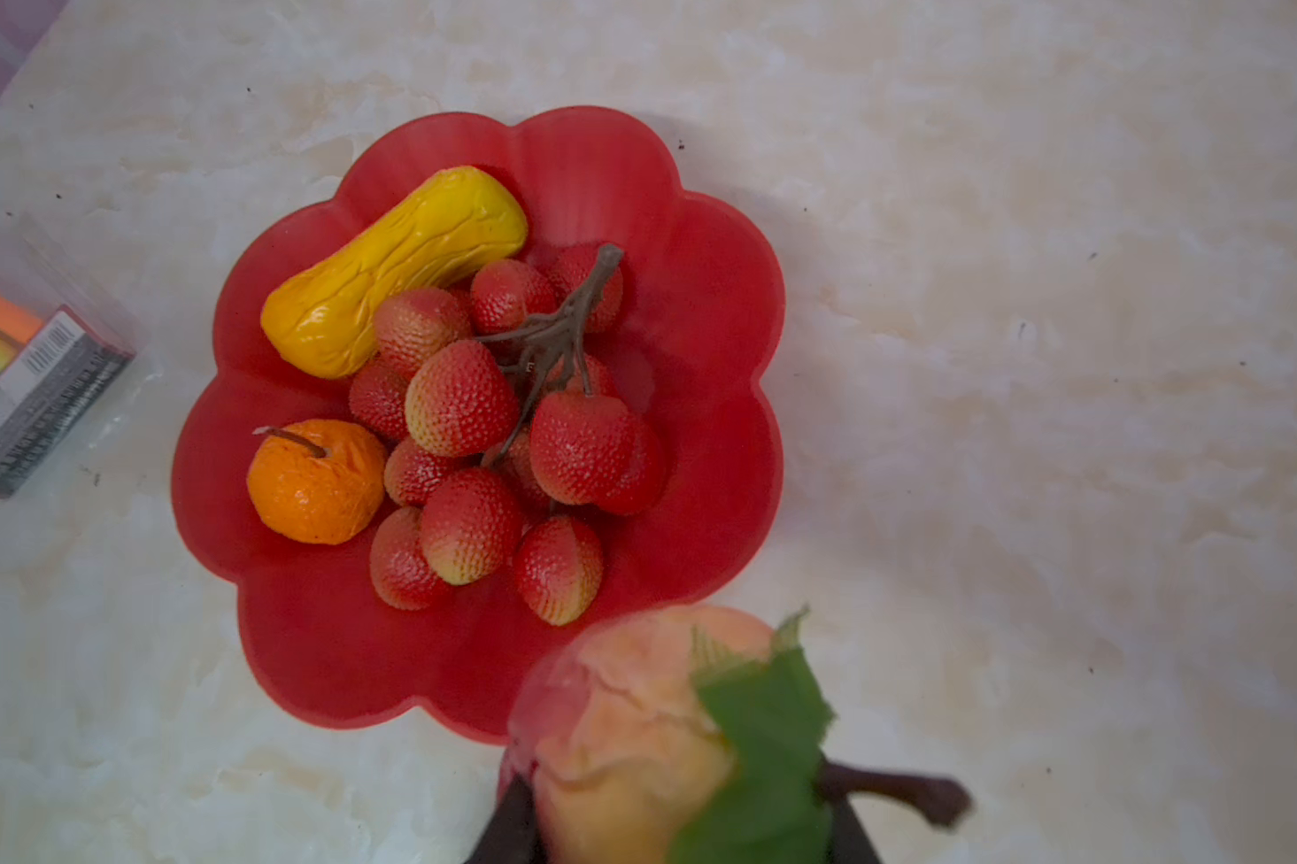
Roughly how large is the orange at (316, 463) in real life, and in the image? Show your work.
Actual span ≈ 4.7 cm
Edge pixels: (312, 542), (319, 419)
Span in the image = √((319 − 312)² + (542 − 419)²) = 123 px
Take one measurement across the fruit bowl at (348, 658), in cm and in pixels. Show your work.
Actual span ≈ 23.9 cm
Edge pixels: (235, 583), (750, 222)
Span in the image = √((750 − 235)² + (583 − 222)²) = 629 px
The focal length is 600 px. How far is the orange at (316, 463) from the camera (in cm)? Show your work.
Distance = focal length × actual span / span in the image = 600 × 4.7 / 123 = 22.9 cm
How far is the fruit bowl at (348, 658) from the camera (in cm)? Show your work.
Distance = focal length × actual span / span in the image = 600 × 23.9 / 629 = 22.8 cm
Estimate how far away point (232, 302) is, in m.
0.262
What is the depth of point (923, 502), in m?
0.251
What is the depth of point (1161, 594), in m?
0.231
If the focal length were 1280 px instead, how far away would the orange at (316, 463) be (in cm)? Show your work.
Distance = focal length × actual span / span in the image = 1280 × 4.7 / 123 = 48.9 cm
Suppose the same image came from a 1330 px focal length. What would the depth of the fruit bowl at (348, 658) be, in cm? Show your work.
Distance = focal length × actual span / span in the image = 1330 × 23.9 / 629 = 50.5 cm
